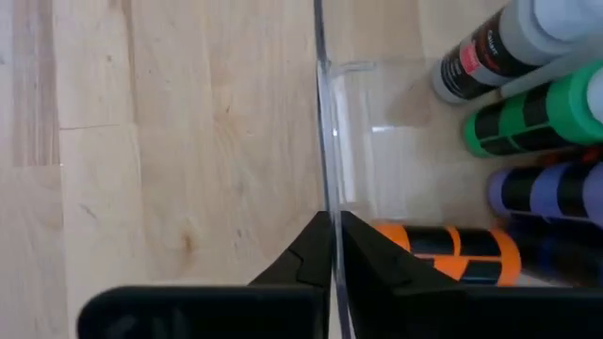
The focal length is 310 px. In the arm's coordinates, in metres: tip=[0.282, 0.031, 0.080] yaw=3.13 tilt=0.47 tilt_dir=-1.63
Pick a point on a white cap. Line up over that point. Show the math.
White cap: at (570, 18)
Spot straight below the gripper: (316, 214)
Error right in the image ≈ 0.092 m
Error up in the image ≈ 0.078 m
Image right, in the arm's axes = (cos(yaw), sin(yaw)) = (cos(3.13), sin(3.13)) = (-1.000, 0.012)
Image up, in the arm's axes = (-sin(yaw), cos(yaw)) = (-0.012, -1.000)
Move = error right · image right + error up · image up = 0.092 · (-1.000, 0.012) + 0.078 · (-0.012, -1.000) = (-0.093, -0.077) m
New position = tip + move = (0.282, 0.031) + (-0.093, -0.077) = (0.189, -0.046) m
Distance to move = √((-0.093)² + (-0.077)²) = 0.121 m
Lined up before moving (within 0.02 m)? 0.121 ≥ 0.02, so no
